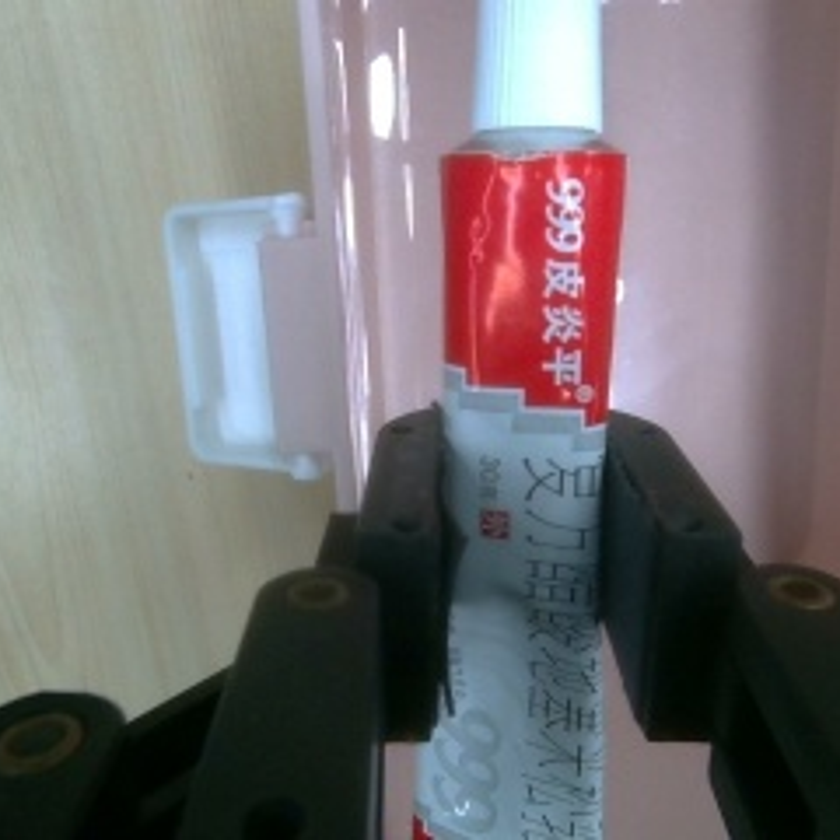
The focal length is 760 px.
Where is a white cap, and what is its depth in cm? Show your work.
Pixel: (540, 61)
Edge pixels: (477, 68), (600, 68)
Apparent size = 600 - 477 = 123 px
Real size ~ 1.1 cm
Distance from the camera = focal length * real size / apparent size = 760 * 1.1 / 123 = 6.8 cm
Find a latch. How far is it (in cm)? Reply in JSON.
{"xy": [239, 330], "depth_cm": 13.4}
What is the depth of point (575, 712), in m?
0.09
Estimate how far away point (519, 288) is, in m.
0.07
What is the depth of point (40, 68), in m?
0.21
